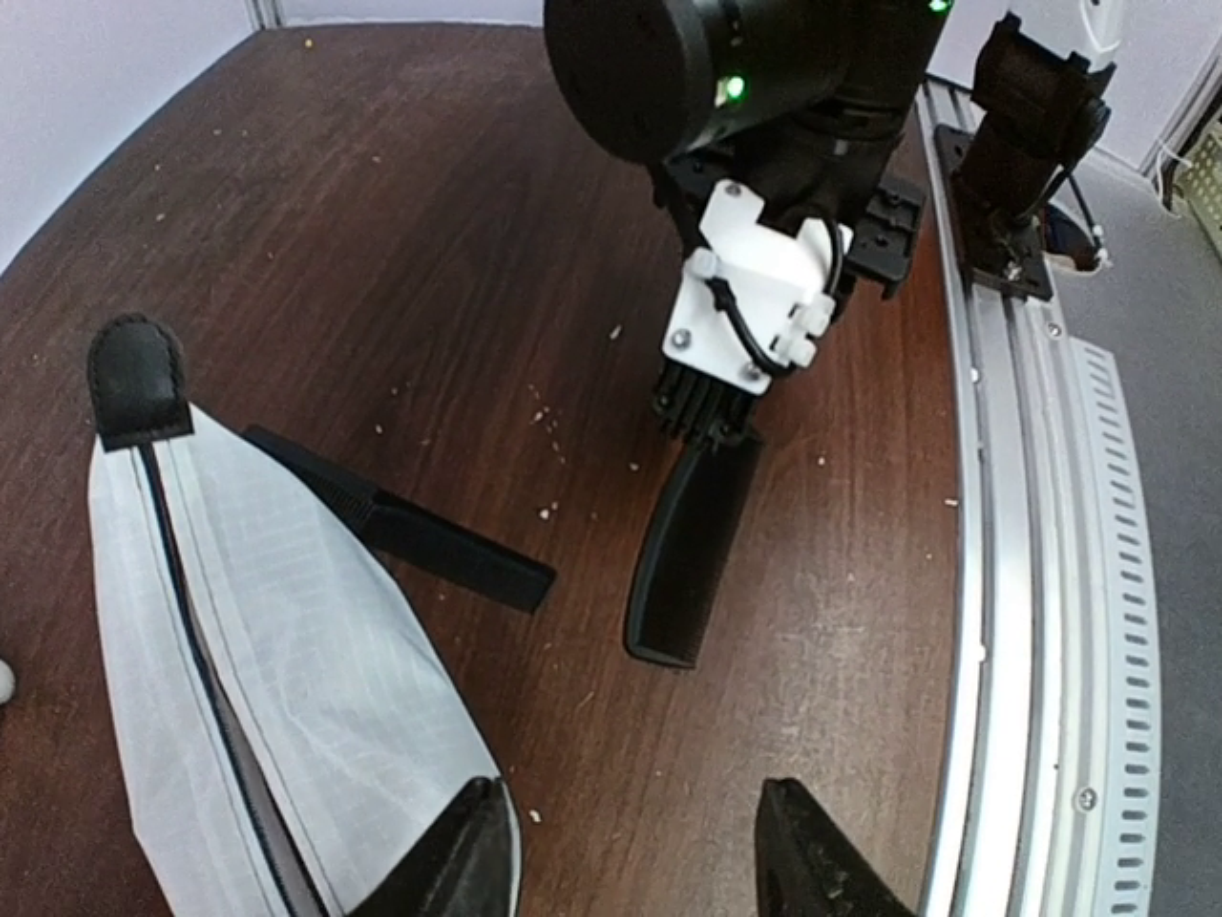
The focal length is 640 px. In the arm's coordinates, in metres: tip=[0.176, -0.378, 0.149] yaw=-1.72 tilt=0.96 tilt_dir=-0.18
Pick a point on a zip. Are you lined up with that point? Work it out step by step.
Zip: pixel (294, 883)
Where the gripper would land if lowered vertically: (620, 817)
Offset right in the picture ≈ -0.083 m
Offset up in the picture ≈ -0.026 m
Picture right, in the arm's axes = (cos(yaw), sin(yaw)) = (cos(-1.72), sin(-1.72)) = (-0.149, -0.989)
Picture up, in the arm's axes = (-sin(yaw), cos(yaw)) = (0.989, -0.149)
Move = offset right · picture right + offset up · picture up = -0.083 · (-0.149, -0.989) + (-0.026) · (0.989, -0.149) = (-0.013, 0.086) m
New position = tip + move = (0.176, -0.378) + (-0.013, 0.086) = (0.163, -0.292) m
Distance to move = √((-0.013)² + 0.086²) = 0.087 m
Lined up (within 0.02 m)? 0.087 ≥ 0.02, so no
